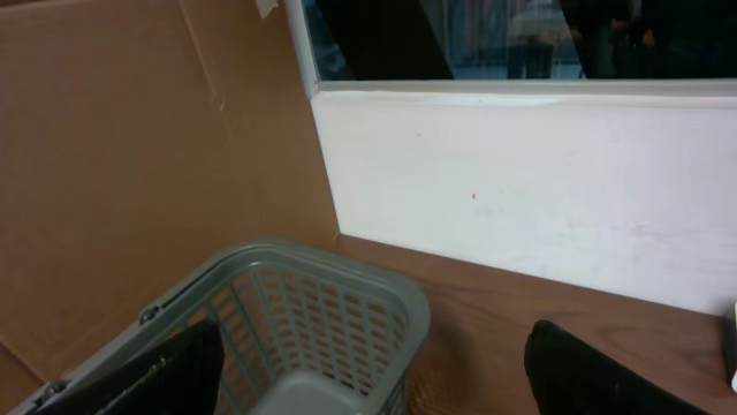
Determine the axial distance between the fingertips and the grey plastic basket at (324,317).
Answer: 31.5 centimetres
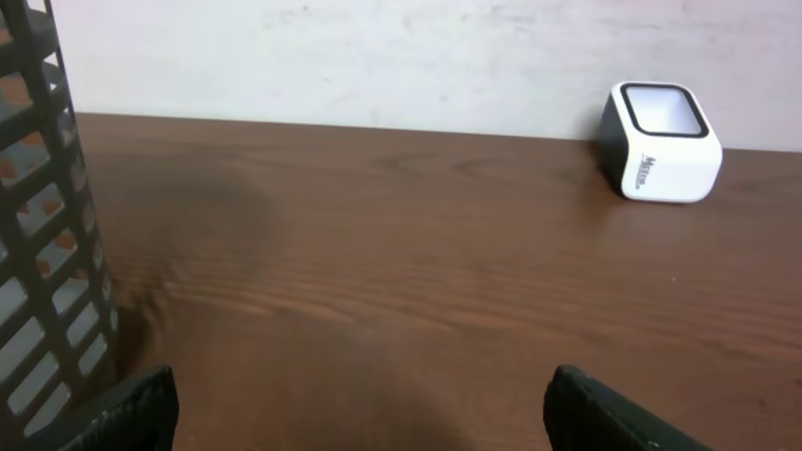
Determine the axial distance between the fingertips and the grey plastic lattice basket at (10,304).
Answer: 8.3 centimetres
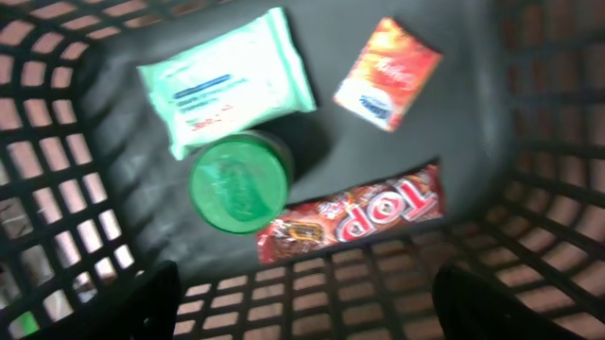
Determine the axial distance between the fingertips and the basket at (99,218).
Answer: 14.9 centimetres
